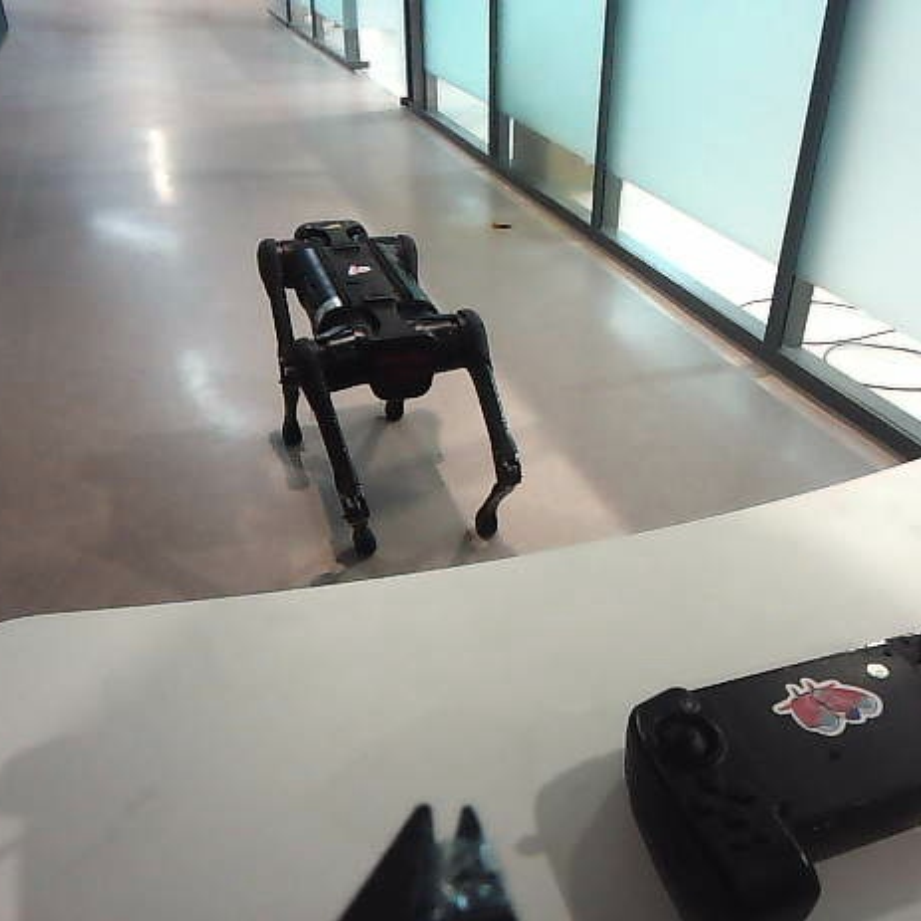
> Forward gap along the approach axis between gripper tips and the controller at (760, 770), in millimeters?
approximately 217 mm
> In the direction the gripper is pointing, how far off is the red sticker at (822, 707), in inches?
approximately 10.2 in
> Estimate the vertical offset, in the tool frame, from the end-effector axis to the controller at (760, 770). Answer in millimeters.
down: 219 mm
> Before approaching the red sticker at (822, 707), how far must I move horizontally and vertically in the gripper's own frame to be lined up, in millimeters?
right: 146 mm / down: 223 mm
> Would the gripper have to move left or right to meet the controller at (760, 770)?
right
